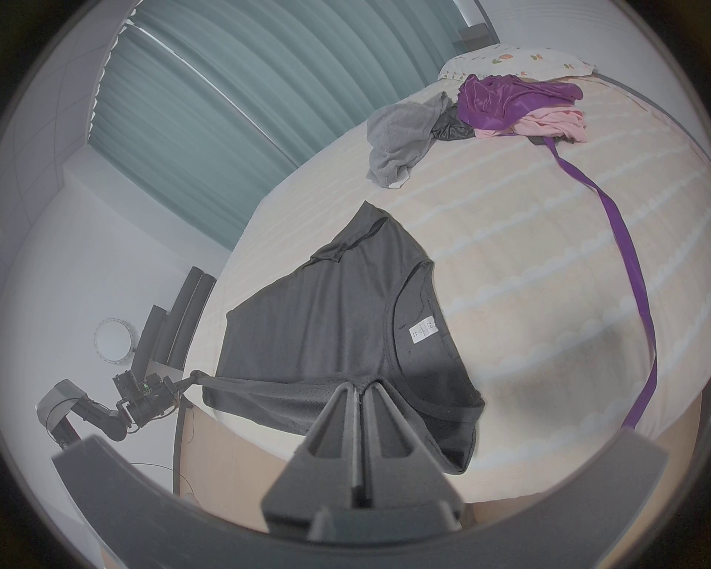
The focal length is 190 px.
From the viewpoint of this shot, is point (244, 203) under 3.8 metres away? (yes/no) yes
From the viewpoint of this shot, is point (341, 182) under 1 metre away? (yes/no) yes
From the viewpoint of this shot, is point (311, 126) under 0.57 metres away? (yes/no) no
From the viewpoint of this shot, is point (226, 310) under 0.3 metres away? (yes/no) no
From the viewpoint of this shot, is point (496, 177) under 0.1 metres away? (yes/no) no
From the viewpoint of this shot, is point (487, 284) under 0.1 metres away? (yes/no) no
